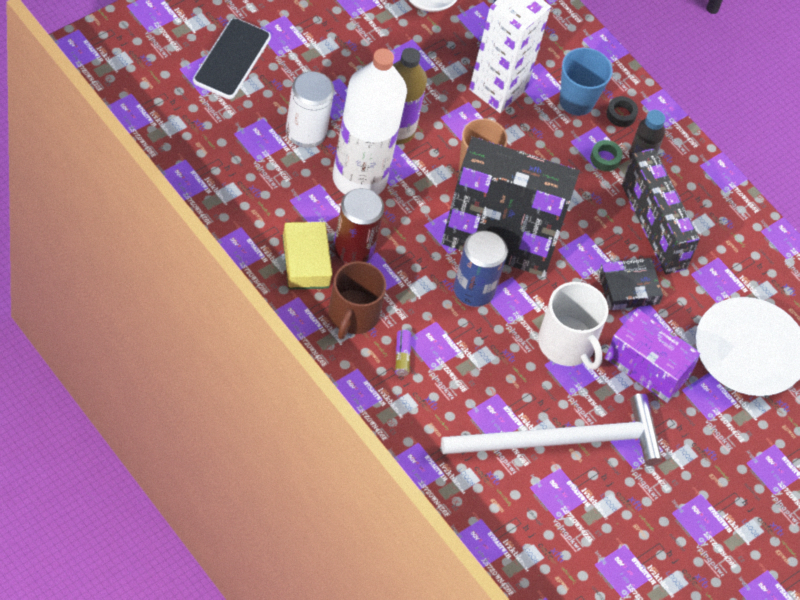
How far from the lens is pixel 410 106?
12.479 ft

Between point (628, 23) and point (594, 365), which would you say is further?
point (628, 23)

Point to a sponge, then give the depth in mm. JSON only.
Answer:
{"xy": [307, 255], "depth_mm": 3705}

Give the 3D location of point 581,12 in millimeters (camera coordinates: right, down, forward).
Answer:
(307, -486, 4084)

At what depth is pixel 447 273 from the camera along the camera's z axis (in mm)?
3769

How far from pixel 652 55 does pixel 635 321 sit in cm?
155.9

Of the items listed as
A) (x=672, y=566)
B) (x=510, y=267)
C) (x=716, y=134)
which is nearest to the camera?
(x=672, y=566)

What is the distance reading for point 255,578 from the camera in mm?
4144

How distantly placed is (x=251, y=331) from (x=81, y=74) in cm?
57.1

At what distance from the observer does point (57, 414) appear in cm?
449.0

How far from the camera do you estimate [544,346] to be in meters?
3.701

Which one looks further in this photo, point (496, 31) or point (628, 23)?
point (628, 23)

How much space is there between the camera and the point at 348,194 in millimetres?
3675

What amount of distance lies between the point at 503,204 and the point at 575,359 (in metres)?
0.263

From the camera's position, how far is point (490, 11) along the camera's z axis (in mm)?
3792

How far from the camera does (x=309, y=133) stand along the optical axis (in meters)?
3.824

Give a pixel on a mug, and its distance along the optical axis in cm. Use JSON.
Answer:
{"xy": [356, 298], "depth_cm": 371.8}

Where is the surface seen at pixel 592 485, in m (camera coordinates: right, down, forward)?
(0.287, 0.277, 3.601)

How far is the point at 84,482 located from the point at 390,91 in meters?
1.178
